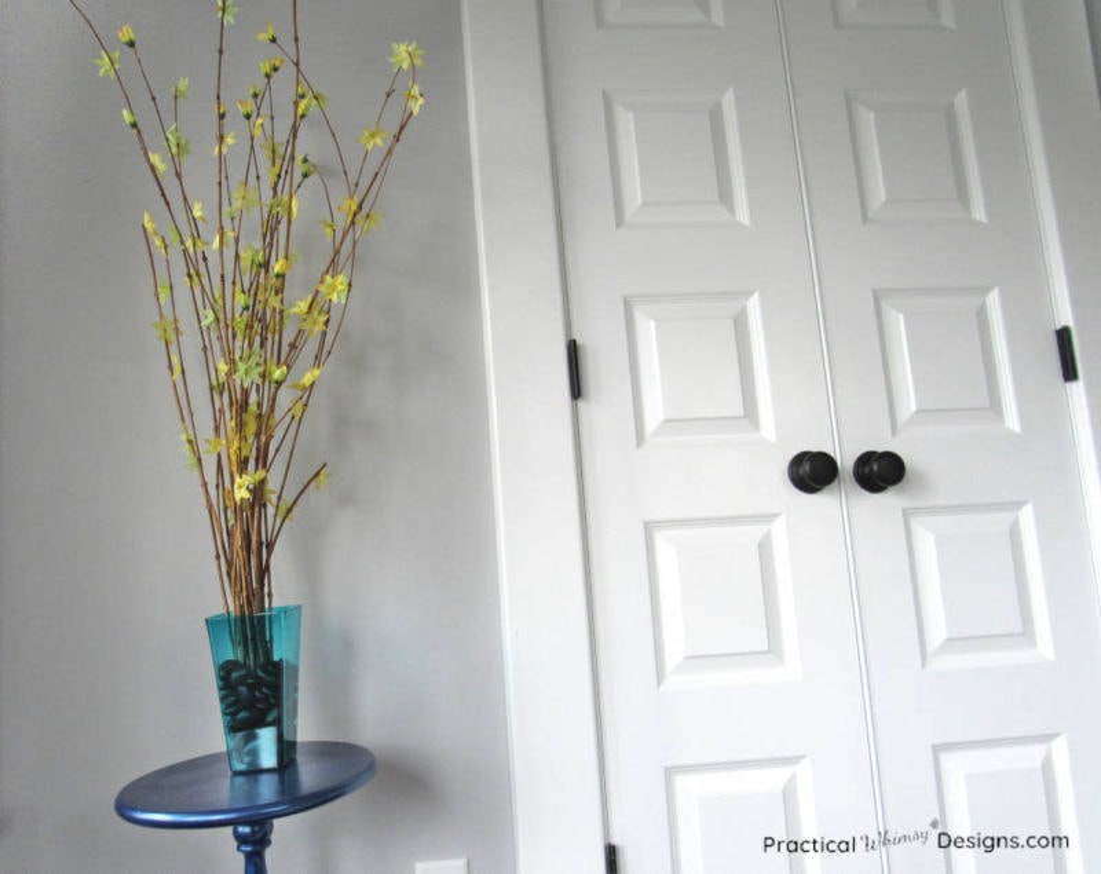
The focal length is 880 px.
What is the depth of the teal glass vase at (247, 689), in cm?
113.9
